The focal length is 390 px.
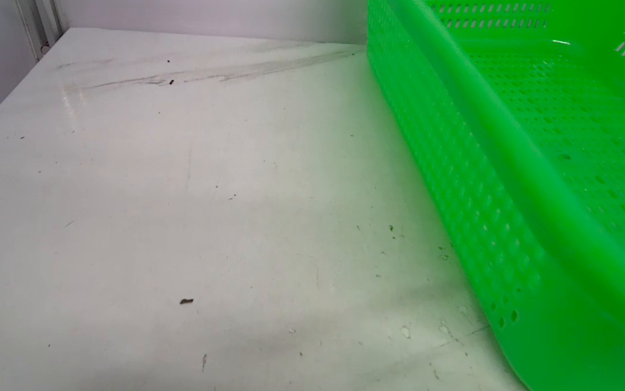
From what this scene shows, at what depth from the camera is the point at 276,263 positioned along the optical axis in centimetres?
21.5

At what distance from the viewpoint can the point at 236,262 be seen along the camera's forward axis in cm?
21.3

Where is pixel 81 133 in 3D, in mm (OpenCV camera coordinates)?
(-174, -44, 272)

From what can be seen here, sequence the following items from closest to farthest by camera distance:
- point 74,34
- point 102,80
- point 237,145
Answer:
point 237,145, point 102,80, point 74,34

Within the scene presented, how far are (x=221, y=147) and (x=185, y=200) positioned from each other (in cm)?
5.3

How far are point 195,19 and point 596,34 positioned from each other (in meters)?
0.359

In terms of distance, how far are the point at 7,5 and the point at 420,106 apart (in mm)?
382

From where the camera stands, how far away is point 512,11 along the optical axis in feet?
1.299

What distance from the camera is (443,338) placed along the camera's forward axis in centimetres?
20.0

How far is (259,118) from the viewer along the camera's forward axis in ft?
0.994

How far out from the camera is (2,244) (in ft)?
0.649

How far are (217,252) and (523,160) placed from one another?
5.73 inches

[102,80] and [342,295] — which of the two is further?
[102,80]

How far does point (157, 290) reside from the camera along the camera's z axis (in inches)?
7.62

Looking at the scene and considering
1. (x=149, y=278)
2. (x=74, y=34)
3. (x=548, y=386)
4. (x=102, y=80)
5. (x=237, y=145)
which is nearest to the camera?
(x=548, y=386)

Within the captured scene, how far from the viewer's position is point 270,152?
0.277 meters

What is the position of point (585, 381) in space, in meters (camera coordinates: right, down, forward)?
(0.091, 0.060, 0.159)

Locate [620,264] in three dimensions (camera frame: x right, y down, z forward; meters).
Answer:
(0.070, 0.015, 0.111)

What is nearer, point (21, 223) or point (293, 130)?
point (21, 223)

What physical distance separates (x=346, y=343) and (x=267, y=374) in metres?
0.039

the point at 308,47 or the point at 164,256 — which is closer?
the point at 164,256

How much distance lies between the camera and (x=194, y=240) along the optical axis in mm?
218

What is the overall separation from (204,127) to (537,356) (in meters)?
0.229
